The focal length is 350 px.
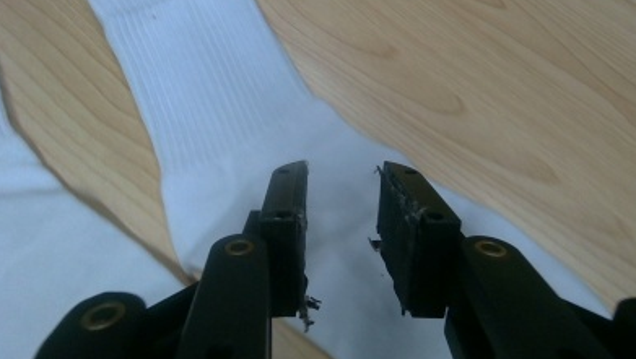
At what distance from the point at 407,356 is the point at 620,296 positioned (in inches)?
3.65

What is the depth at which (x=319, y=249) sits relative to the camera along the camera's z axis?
0.145 metres

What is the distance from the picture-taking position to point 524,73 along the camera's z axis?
17.4cm

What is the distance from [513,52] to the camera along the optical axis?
177 millimetres

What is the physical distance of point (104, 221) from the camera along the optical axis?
0.140 m

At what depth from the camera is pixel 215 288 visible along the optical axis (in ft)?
0.197

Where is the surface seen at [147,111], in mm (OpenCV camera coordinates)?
(-77, -31, 156)

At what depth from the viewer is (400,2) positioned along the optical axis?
0.592 feet

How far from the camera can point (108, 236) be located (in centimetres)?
13.9

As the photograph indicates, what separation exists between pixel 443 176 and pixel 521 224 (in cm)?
3.8

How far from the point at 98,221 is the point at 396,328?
0.413 ft

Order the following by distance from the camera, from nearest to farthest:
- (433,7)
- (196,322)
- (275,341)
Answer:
(196,322), (275,341), (433,7)

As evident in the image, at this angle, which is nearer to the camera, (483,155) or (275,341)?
(275,341)

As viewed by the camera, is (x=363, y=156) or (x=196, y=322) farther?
(x=363, y=156)

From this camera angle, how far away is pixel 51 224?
0.137 m

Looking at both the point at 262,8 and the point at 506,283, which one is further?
the point at 262,8

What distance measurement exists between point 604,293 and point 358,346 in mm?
104

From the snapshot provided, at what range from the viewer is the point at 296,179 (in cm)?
9.3

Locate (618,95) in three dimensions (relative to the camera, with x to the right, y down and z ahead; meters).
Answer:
(0.146, -0.041, 0.174)

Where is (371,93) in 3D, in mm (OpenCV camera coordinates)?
(25, -40, 165)

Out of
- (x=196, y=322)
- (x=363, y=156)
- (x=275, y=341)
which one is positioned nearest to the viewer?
(x=196, y=322)

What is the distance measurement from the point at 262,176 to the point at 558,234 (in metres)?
0.129
